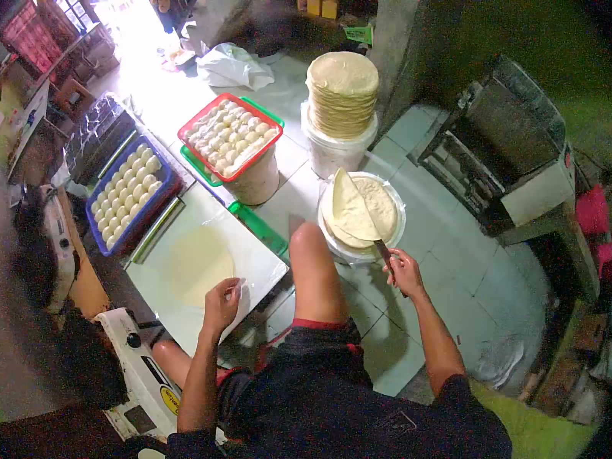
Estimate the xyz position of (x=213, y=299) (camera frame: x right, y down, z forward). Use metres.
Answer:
(-0.188, 0.143, 0.441)

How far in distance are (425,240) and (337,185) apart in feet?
2.08

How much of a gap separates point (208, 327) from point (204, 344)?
0.04 metres

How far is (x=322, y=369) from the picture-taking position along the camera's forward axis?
19.19 inches

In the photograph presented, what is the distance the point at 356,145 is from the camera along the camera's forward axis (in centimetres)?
84.1

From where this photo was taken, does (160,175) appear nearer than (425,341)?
No

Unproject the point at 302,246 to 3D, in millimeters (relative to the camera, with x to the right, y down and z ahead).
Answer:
(-8, 41, 583)

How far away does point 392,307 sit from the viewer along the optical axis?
101.3 centimetres

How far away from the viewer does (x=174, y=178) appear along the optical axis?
0.60 meters

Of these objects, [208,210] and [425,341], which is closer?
[425,341]

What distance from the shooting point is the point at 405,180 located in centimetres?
112.6

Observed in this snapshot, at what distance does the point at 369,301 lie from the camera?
1.01 meters

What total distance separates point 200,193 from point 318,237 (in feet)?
1.20

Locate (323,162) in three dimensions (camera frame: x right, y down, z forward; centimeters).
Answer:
(8.0, -29.5, 101.2)

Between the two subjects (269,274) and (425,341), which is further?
(269,274)

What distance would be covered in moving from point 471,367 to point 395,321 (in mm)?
538

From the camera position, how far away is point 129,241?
54.6cm

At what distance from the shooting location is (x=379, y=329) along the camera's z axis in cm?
98.4

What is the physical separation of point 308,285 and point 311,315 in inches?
2.88

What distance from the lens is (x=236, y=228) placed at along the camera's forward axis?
0.61 metres

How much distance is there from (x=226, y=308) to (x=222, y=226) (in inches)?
9.61
